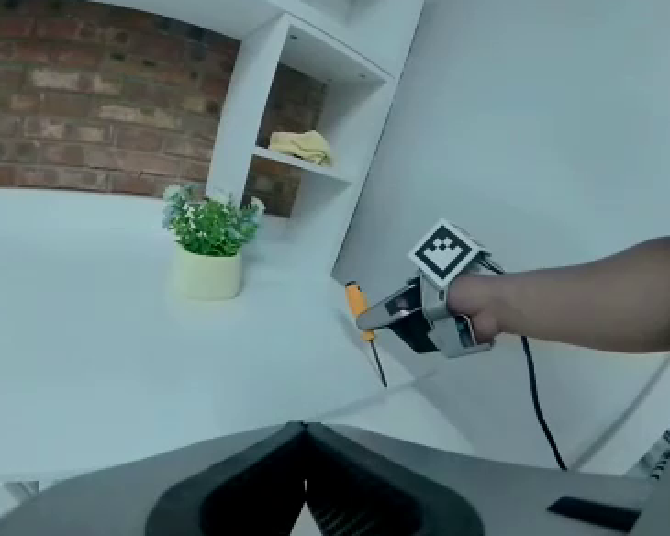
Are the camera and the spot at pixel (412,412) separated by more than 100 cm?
no
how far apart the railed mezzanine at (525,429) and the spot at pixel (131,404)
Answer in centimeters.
railed mezzanine not found
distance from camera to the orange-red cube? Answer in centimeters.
orange-red cube not visible
